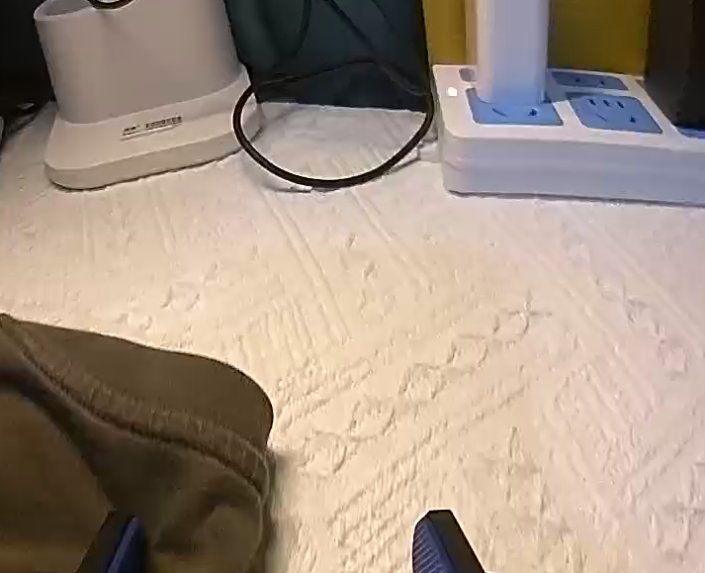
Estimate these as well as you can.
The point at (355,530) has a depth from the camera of 130mm.
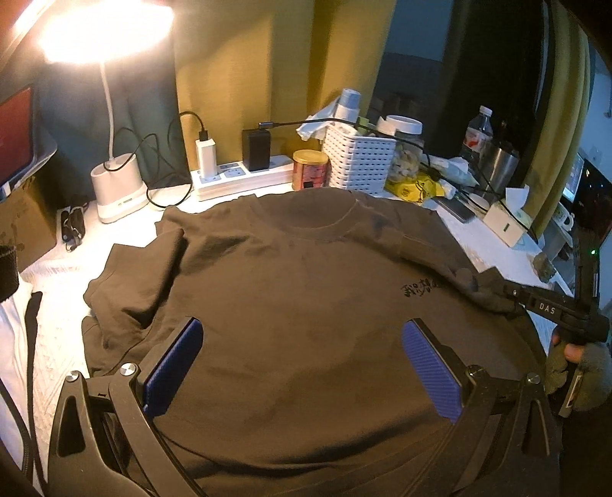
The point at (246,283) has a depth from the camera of 235mm.
